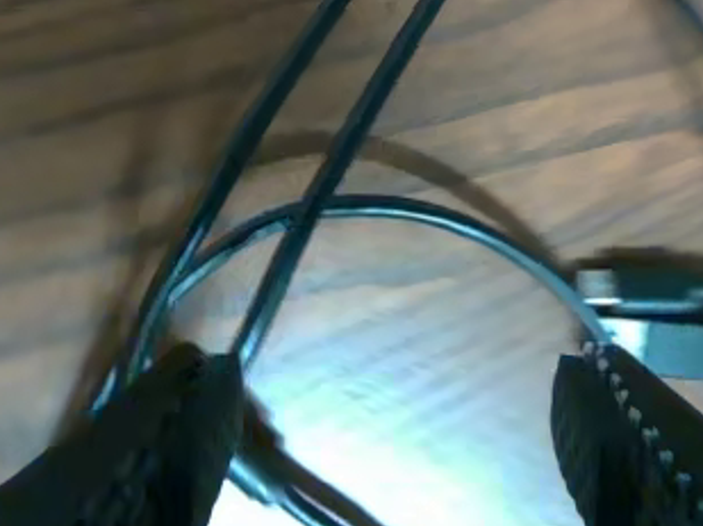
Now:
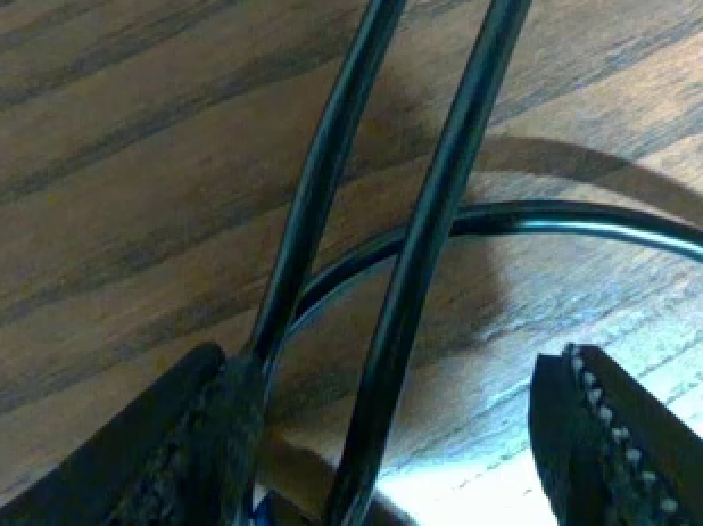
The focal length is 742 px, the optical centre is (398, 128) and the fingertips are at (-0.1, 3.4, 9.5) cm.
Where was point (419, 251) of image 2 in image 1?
[301, 230]
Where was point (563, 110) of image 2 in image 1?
[423, 137]
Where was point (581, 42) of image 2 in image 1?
[441, 95]
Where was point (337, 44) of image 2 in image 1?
[264, 72]
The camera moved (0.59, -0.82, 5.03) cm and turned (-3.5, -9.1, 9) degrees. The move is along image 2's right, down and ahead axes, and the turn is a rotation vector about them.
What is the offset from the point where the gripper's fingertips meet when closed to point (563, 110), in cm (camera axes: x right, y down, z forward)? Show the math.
Same point in image 1: (423, 137)
Lens distortion: small
Corrected for the turn = (423, 137) rotated by (3.5, 9.1, -9) degrees = (540, 78)
Shift in y = 78 - 110 = -32 px
Pixels from centre = 78 - 128 = -50 px
Depth = (focal length * move down - pixels from centre * move ahead) / shift = (742 * (-0.82) - (-50) * 5.03) / (-32) = (-608.44 - (-251.5)) / (-32) = -356.94 / (-32) = 11.2 cm
Right of the camera = (x - centre x) * depth / focal length = (563 - 398) * 11.2 / 742 = 2.5 cm
Down from the camera = (y - centre y) * depth / focal length = (110 - 128) * 11.2 / 742 = -0.3 cm
Offset = (right, down, depth) - fingertips = (2.5, -0.3, 11.2) - (-0.1, 3.4, 9.5) = (2.6, -3.7, 1.7) cm
If I closed now, would that point be between the fingertips? no
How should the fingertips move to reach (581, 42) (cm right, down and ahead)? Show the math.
Same point in image 1: (441, 95)
Lens distortion: small
Corrected for the turn = (441, 95) rotated by (3.5, 9.1, -9) degrees = (552, 32)
Shift in x = 552 - 581 = -29 px
Pixels from centre = 552 - 398 = 154 px
Depth = (focal length * move right - pixels from centre * move ahead) / shift = (742 * 0.59 - 154 * 5.03) / (-29) = (437.78 - 774.62) / (-29) = -336.84 / (-29) = 11.6 cm
Right of the camera = (x - centre x) * depth / focal length = (581 - 398) * 11.6 / 742 = 2.9 cm
Down from the camera = (y - centre y) * depth / focal length = (42 - 128) * 11.6 / 742 = -1.3 cm
Offset = (right, down, depth) - fingertips = (2.9, -1.3, 11.6) - (-0.1, 3.4, 9.5) = (3.0, -4.7, 2.1) cm
If I closed now, would that point be between the fingertips? no
